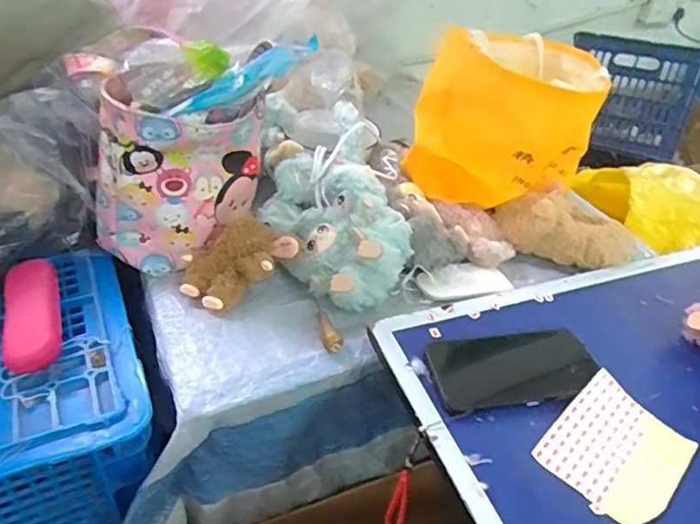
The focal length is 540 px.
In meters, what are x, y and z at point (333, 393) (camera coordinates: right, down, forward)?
(-0.017, 0.137, 0.564)

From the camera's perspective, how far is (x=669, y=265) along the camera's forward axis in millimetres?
675

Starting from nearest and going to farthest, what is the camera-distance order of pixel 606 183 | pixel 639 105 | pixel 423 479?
1. pixel 423 479
2. pixel 606 183
3. pixel 639 105

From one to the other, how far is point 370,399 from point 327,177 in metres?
0.283

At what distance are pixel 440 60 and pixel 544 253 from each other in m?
0.274

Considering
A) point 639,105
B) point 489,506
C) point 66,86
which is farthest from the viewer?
point 639,105

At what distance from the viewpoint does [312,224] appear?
2.170 feet

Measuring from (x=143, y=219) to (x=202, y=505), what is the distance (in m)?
0.322

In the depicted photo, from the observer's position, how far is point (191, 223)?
24.05 inches

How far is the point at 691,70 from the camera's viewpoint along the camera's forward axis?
4.432ft

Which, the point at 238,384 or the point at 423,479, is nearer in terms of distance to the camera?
the point at 238,384

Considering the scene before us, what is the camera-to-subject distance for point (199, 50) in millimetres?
550

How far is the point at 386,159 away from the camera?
76.8cm

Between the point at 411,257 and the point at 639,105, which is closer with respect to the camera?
the point at 411,257

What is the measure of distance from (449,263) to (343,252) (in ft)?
0.455

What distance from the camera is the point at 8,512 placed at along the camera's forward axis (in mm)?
486

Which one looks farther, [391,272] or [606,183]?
[606,183]

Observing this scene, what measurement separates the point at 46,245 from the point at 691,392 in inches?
27.31

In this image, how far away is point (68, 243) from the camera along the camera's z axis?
62.4 centimetres

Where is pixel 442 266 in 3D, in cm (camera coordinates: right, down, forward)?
(11.4, 0.6, 66.7)

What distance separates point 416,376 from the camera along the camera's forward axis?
51.2 cm

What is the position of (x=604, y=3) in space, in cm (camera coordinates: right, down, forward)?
(80.1, -81.3, 172.6)

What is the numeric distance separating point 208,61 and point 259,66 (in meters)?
0.086
